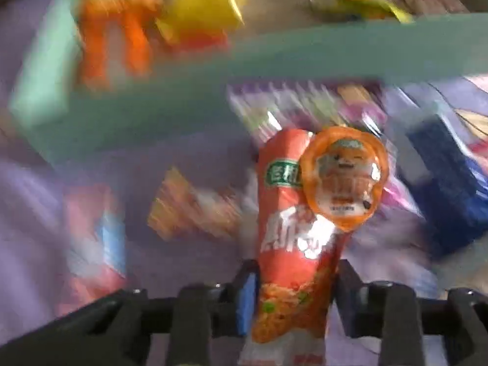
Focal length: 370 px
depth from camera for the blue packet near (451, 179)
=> around 17.8 centimeters
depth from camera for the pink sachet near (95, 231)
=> around 17.3 centimeters
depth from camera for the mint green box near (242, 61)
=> around 19.0 centimeters
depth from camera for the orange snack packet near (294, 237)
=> around 14.0 centimeters
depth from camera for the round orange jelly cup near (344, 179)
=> around 14.3 centimeters
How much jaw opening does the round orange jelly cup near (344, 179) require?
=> around 3.7 centimeters
